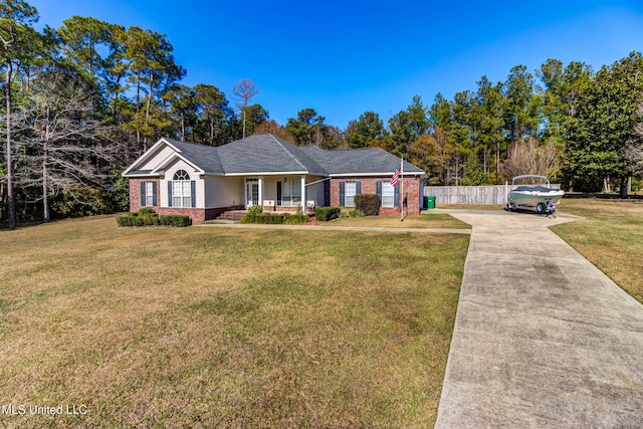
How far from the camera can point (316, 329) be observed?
13.2ft

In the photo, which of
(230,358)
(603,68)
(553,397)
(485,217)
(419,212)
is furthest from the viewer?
(603,68)

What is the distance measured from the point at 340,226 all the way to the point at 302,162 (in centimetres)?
663

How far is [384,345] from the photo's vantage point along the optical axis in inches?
142

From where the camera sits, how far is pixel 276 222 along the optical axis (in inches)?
615

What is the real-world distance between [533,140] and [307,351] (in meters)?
36.8

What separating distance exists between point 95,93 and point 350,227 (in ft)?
88.4

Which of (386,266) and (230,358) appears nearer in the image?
(230,358)

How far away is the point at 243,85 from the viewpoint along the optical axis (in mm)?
38406

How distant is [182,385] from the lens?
2922mm

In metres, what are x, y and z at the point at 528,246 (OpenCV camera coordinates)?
(6.07, 0.94, 8.59)

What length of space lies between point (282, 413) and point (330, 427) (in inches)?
17.0

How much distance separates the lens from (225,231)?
13164 mm

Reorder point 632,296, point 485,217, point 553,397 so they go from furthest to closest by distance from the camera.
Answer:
point 485,217, point 632,296, point 553,397

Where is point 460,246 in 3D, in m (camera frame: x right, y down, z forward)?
(4.18, 0.97, 8.82)

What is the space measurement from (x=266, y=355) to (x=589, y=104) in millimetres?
36551

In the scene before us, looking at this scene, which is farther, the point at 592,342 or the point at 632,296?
the point at 632,296

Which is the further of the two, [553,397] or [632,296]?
[632,296]

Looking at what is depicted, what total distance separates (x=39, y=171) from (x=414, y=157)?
118ft

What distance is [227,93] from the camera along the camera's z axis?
135 ft

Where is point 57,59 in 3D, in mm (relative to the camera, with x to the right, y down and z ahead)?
(-20435, -11989, 22750)

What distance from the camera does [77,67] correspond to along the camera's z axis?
24.0 meters

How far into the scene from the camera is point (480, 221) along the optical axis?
14.2m
